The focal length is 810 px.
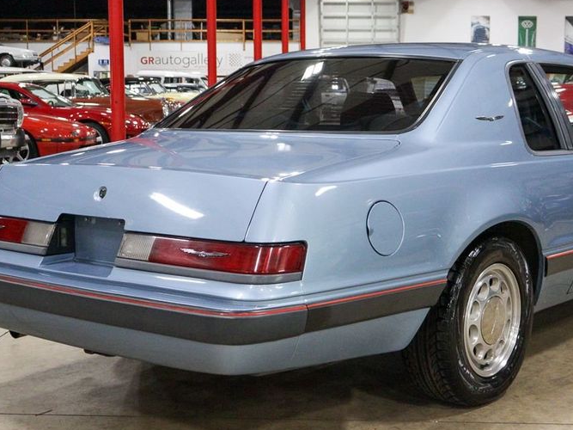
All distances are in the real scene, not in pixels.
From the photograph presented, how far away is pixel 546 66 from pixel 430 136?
103 centimetres

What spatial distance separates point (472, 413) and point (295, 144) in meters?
1.19

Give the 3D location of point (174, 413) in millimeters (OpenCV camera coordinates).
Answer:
(-416, 741, 3073)

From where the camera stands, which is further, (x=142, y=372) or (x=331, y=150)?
(x=142, y=372)

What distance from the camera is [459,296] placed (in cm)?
277

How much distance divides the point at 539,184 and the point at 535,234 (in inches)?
7.6

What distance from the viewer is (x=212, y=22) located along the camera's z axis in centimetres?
1628

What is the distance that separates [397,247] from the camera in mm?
2524

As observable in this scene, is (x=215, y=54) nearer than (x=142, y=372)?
No

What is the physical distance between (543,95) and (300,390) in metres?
1.60

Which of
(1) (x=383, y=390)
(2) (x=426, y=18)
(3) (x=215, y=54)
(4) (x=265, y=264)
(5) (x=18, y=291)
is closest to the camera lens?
(4) (x=265, y=264)

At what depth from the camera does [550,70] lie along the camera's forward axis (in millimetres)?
3596

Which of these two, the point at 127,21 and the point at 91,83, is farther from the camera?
the point at 127,21

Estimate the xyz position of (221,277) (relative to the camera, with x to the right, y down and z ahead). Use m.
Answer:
(-0.18, 0.18, 2.33)

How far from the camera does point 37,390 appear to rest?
11.1 feet

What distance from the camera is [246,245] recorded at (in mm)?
2293

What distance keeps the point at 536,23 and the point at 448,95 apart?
87.2 ft

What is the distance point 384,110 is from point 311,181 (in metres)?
0.76

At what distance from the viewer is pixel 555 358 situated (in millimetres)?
3633

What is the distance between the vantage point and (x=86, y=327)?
256 cm

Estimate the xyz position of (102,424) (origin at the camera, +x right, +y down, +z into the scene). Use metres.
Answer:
(-0.66, 0.76, 2.98)

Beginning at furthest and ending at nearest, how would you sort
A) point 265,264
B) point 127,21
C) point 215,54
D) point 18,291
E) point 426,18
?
point 127,21
point 426,18
point 215,54
point 18,291
point 265,264

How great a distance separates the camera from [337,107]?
315cm
